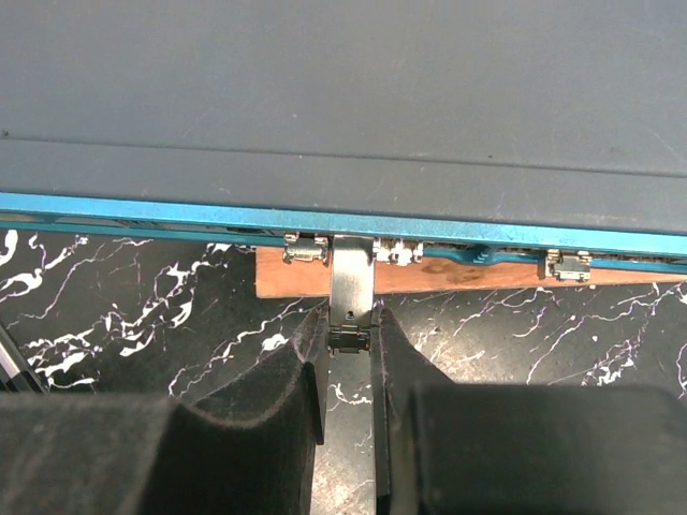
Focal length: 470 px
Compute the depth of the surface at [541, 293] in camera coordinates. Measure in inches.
16.4 in
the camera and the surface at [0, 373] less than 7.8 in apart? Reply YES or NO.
NO
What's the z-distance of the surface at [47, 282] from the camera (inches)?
17.9 in
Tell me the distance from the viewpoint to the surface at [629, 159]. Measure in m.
0.114 m
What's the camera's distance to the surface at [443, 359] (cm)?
41.4 cm
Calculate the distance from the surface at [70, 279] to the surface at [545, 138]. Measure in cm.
45.8 cm
